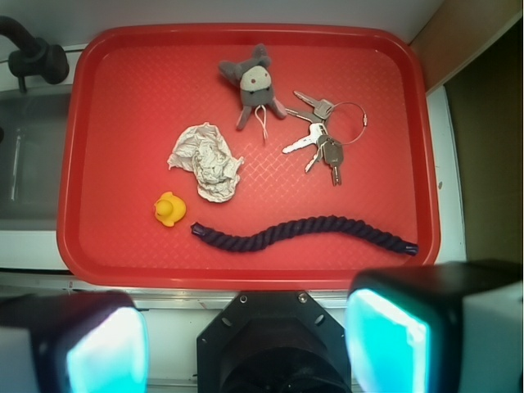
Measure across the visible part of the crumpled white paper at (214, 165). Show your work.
Actual span ≈ 8.3 cm
Endpoints: (180, 136), (236, 185)
Span in pixels = √((236 − 180)² + (185 − 136)²) = 74 px
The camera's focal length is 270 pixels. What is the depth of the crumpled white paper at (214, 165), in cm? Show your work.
Distance from the camera = focal length × actual span ÷ span in pixels = 270 × 8.3 ÷ 74 = 30.3 cm
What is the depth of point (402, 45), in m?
0.320
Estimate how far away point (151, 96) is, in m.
0.320
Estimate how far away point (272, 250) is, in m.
0.299
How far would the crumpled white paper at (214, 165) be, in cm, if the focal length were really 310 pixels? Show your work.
Distance from the camera = focal length × actual span ÷ span in pixels = 310 × 8.3 ÷ 74 = 34.8 cm
